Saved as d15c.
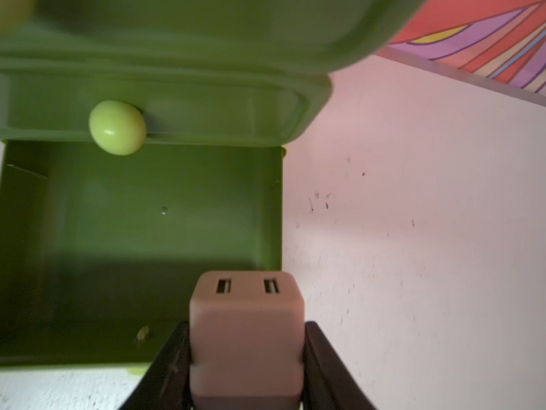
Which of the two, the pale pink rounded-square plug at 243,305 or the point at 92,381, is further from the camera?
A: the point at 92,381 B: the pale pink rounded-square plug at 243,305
A
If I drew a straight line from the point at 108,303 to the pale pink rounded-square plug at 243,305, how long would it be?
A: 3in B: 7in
B
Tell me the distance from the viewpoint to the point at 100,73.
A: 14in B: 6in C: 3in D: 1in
C
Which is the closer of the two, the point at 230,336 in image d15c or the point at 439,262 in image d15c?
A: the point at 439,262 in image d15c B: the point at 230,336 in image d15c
B
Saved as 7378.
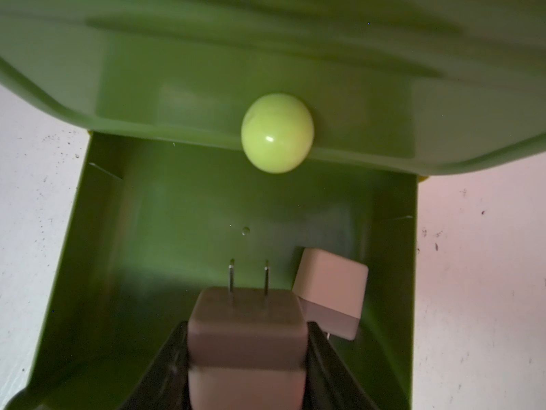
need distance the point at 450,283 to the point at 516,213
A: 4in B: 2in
A
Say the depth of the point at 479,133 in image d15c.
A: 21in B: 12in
B
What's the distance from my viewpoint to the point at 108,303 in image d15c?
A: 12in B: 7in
B
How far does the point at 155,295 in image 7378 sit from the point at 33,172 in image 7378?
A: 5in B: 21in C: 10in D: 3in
A
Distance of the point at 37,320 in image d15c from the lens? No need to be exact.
6in
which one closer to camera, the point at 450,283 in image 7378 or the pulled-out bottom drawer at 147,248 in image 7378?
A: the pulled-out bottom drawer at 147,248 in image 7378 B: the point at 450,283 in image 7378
A
